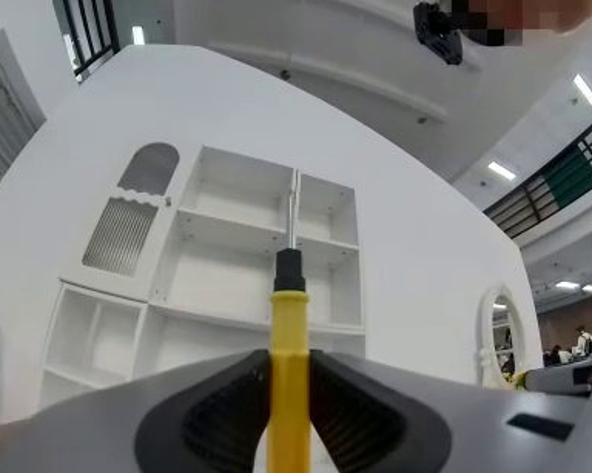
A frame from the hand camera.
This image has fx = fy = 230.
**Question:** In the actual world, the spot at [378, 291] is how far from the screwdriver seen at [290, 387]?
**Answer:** 110.9 centimeters.

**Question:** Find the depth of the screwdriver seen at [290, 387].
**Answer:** 9.1 centimeters.

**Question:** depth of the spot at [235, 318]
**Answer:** 63.8 centimeters.

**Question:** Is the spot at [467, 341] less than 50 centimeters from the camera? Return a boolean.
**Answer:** False

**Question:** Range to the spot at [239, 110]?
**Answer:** 147.0 centimeters.

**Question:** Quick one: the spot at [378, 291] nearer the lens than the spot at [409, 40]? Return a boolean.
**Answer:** True

